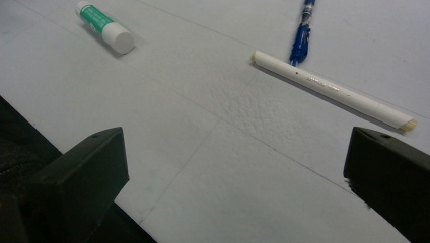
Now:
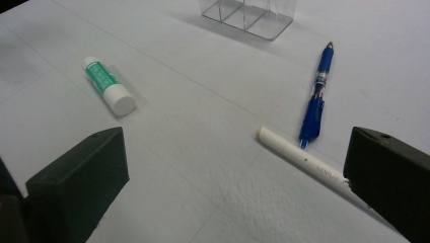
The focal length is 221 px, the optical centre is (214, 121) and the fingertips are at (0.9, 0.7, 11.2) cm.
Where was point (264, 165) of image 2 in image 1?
[259, 83]
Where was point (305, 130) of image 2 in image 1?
[295, 51]
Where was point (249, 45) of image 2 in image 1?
out of view
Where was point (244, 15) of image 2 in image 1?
out of view
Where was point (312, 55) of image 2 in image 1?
out of view
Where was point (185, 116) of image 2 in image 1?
[183, 50]
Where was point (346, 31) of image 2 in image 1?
out of view
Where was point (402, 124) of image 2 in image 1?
[378, 43]
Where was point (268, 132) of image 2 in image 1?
[262, 54]
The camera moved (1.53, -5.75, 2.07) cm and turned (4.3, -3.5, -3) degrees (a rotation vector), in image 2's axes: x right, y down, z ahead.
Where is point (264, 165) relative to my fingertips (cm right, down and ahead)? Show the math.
Same point in image 1: (259, 83)
Lens distortion: small
With the camera's turn undone = (259, 83) rotated by (-4.3, 3.5, 3) degrees = (274, 102)
Disparity in y = 102 - 165 = -63 px
Pixels from centre = 102 - 121 = -19 px
Depth = (focal length * move down - pixels from centre * move ahead) / disparity = (221 * (-5.75) - (-19) * 2.07) / (-63) = (-1270.75 - (-39.33)) / (-63) = -1231.42 / (-63) = 19.5 cm
Right of the camera = (x - centre x) * depth / focal length = (264 - 214) * 19.5 / 221 = 4.4 cm
Down from the camera = (y - centre y) * depth / focal length = (165 - 121) * 19.5 / 221 = 3.9 cm
From the fingertips = (right, down, depth) - fingertips = (4.4, 3.9, 19.5) - (0.9, 0.7, 11.2) = (3.5, 3.2, 8.3) cm
If I closed now, would that point be between the fingertips? no
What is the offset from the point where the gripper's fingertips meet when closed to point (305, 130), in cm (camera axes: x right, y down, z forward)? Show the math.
Same point in image 1: (295, 51)
Lens distortion: small
With the camera's turn undone = (295, 51) rotated by (-4.3, 3.5, 3) degrees = (312, 72)
Disparity in y = 72 - 130 = -58 px
Pixels from centre = 72 - 121 = -49 px
Depth = (focal length * move down - pixels from centre * move ahead) / disparity = (221 * (-5.75) - (-49) * 2.07) / (-58) = (-1270.75 - (-101.43)) / (-58) = -1169.32 / (-58) = 20.2 cm
Right of the camera = (x - centre x) * depth / focal length = (305 - 214) * 20.2 / 221 = 8.3 cm
Down from the camera = (y - centre y) * depth / focal length = (130 - 121) * 20.2 / 221 = 0.8 cm
From the fingertips = (right, down, depth) - fingertips = (8.3, 0.8, 20.2) - (0.9, 0.7, 11.2) = (7.4, 0.1, 9.0) cm
If I closed now, would that point be between the fingertips? no
